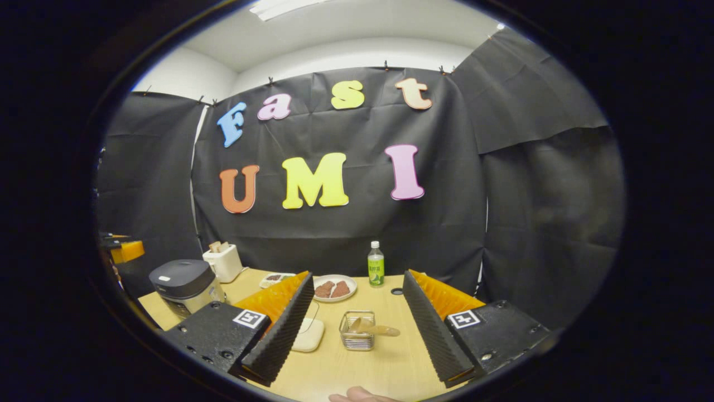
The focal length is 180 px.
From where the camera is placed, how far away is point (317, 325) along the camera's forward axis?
355mm

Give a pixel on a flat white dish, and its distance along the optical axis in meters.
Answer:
(308, 334), 0.310 meters

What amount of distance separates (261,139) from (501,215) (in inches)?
53.46

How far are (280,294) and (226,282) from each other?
0.798 metres

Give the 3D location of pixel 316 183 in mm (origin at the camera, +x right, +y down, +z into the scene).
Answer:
(-204, -124, 879)

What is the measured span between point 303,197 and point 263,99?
0.813 m

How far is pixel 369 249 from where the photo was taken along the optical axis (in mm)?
866

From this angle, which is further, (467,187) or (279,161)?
(279,161)

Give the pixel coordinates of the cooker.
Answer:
[184, 285]

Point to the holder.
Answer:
[357, 330]

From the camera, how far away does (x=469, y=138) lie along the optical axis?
781mm

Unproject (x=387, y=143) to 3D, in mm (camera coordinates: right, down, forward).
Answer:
(153, -348, 845)

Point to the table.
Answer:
(390,363)

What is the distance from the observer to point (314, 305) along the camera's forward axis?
1.644ft

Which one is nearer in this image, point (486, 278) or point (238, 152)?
point (486, 278)

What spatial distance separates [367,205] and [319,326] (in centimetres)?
62.8

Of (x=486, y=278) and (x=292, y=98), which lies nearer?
(x=486, y=278)

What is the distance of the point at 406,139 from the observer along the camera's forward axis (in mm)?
828

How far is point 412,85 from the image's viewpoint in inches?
32.12

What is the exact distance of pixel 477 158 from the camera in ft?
2.558

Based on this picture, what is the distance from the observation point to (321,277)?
0.695m
